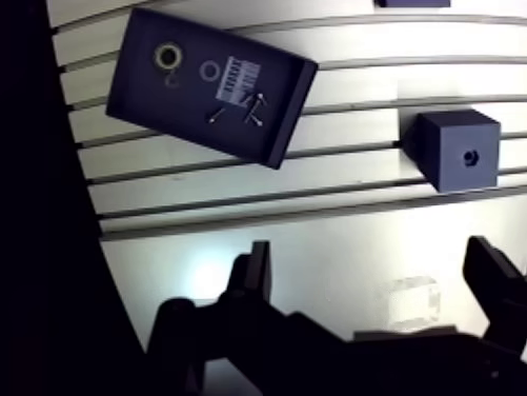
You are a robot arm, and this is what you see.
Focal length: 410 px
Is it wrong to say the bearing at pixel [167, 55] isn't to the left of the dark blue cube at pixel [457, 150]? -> yes
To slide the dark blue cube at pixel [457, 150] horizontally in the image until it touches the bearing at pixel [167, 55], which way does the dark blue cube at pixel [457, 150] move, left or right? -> left
